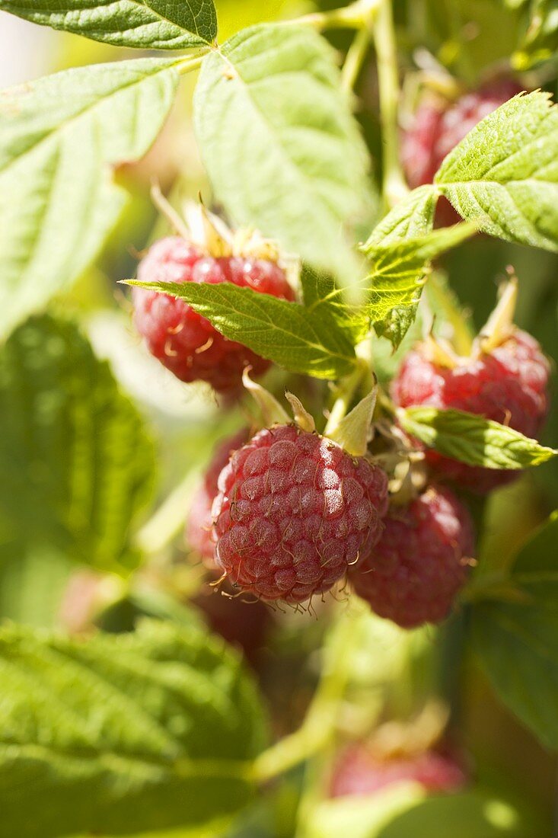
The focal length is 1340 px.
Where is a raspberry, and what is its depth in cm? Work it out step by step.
Location: (294, 513)
Endpoints: (226, 572), (364, 458)
Apparent span = sqrt((364 - 226)^2 + (572 - 458)^2) = 179 px
Real span: about 1.7 cm
Distance = focal length * real span / apparent span = 1340 * 1.7 / 179 = 12.7 cm
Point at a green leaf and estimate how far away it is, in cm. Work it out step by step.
Location: (282, 142)
Endpoints: (244, 30), (345, 278)
Apparent span = sqrt((345 - 244)^2 + (278 - 30)^2) = 268 px
Real span: about 2.6 cm
Distance = focal length * real span / apparent span = 1340 * 2.6 / 268 = 13.0 cm
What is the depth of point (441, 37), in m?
0.184
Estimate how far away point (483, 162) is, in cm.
12.2
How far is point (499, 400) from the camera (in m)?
0.143
